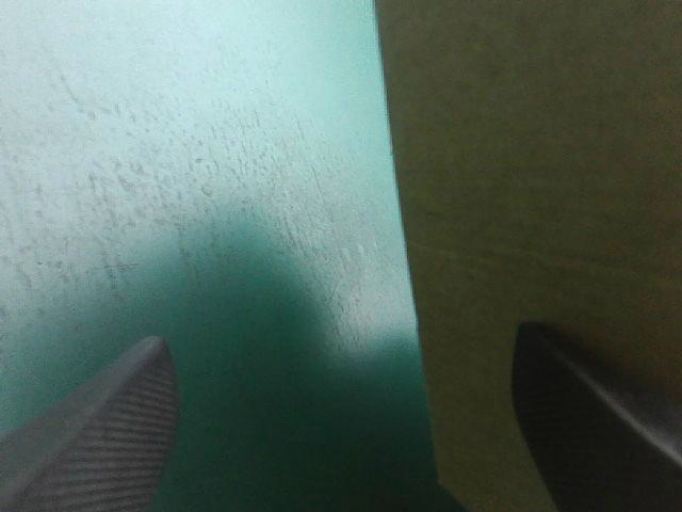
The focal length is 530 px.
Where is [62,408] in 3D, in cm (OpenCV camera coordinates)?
(-4.5, 2.9, 8.7)

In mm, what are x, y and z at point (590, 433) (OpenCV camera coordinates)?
(42, 33, 87)

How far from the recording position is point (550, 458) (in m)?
0.10

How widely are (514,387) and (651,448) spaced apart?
0.05m

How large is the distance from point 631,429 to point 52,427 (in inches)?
3.36

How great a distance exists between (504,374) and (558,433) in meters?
0.04

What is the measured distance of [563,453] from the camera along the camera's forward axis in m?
0.10

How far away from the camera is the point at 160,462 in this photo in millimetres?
110

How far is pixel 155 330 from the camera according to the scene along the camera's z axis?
30.0 centimetres

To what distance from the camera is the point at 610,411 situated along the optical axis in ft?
0.27

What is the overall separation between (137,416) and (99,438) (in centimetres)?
1.4

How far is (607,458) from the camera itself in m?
0.08

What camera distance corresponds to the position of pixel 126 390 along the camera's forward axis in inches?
3.74

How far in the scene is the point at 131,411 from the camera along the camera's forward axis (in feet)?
0.32
